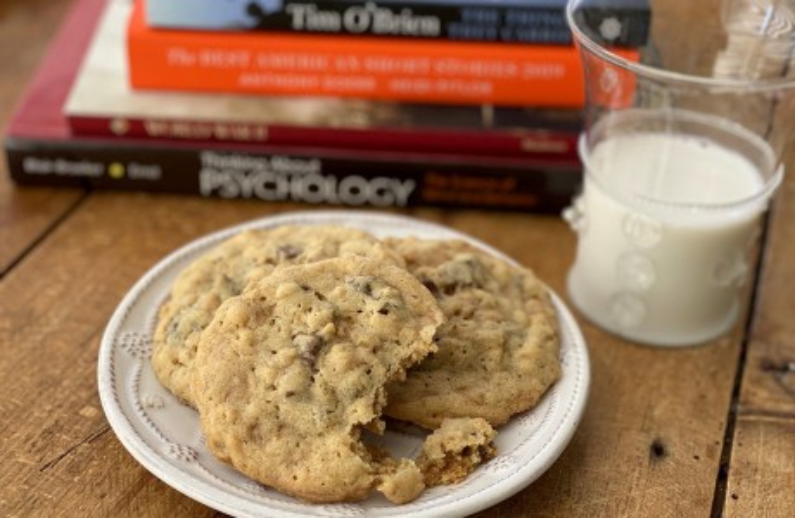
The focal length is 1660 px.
Check whether the cookie at 313,377 measures more than 4.7 in from side to side. Yes or no?
no
What's the span of the book spine at 296,173 along its longest direction?
10.0 in
how wide would u say the milk is
3.4 in
I'm trying to tell which is farther from the camera, the cookie at 313,377 or the book spine at 296,173.
the book spine
